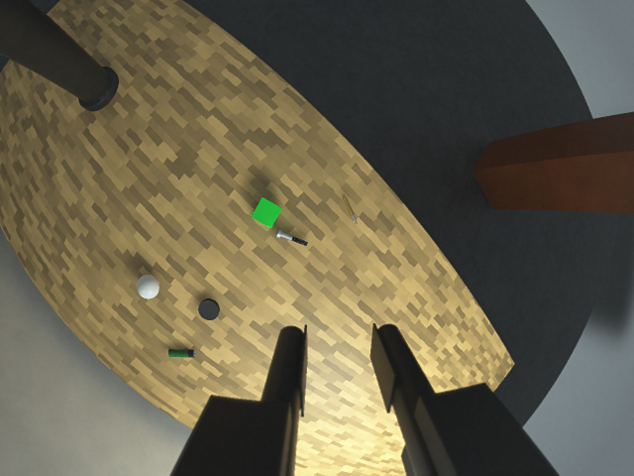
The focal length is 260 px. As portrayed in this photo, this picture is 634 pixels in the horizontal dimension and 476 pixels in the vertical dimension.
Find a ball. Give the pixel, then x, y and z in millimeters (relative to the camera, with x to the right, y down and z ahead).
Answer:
(148, 287), at (-265, 77, 347)

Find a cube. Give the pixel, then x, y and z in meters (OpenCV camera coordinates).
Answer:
[266,212], at (-0.074, -0.037, 0.381)

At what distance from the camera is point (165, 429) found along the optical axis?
0.40 metres

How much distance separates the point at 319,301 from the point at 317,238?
112 mm

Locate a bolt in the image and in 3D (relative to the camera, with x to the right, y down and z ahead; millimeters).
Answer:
[290,237], at (-42, -1, 416)

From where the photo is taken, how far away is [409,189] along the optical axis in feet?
4.66

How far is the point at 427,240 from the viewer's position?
1.594 ft

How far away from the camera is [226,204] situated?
1.311 ft

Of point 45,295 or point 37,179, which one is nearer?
point 37,179

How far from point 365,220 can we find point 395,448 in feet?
2.10

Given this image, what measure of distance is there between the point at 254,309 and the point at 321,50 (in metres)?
1.45

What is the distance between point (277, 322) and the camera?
436 millimetres

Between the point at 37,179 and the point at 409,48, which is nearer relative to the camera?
the point at 37,179

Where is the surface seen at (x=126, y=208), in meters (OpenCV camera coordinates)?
(-0.324, -0.050, 0.360)

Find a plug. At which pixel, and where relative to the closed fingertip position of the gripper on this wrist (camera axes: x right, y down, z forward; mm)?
[349, 207], offset (43, -100, 319)

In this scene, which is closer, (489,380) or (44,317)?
(44,317)

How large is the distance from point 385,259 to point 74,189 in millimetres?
604

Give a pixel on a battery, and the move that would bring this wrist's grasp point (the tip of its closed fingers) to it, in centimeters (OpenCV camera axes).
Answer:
[181, 353], offset (-25.0, 15.5, 27.1)

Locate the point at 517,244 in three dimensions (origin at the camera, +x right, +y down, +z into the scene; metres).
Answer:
(1.635, 0.052, 1.695)

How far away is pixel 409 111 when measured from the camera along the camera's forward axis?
1380mm

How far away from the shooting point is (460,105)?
4.795 ft

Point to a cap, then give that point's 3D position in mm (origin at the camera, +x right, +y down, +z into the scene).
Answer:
(209, 308), at (-178, 117, 397)

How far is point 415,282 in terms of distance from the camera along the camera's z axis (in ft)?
1.60
